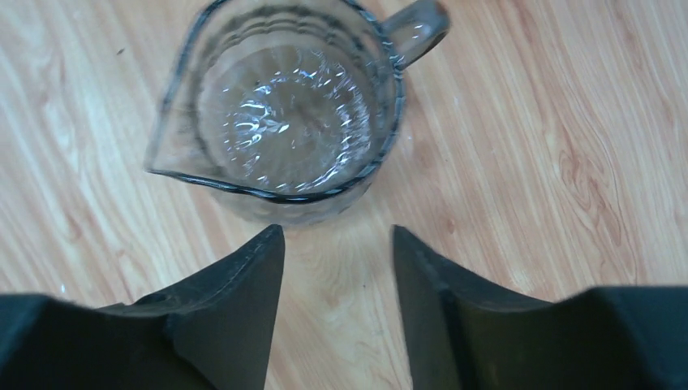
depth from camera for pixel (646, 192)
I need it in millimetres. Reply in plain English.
Pixel (646, 192) is at a depth of 255 millimetres.
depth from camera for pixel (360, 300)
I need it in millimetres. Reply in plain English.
Pixel (360, 300) is at a depth of 219 millimetres.
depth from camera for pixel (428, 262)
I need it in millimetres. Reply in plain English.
Pixel (428, 262) is at a depth of 99 millimetres.
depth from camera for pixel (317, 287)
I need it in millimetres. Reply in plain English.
Pixel (317, 287) is at a depth of 214 millimetres.
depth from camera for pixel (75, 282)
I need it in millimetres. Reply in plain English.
Pixel (75, 282) is at a depth of 191 millimetres.
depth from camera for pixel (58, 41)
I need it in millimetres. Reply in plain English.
Pixel (58, 41) is at a depth of 187 millimetres.
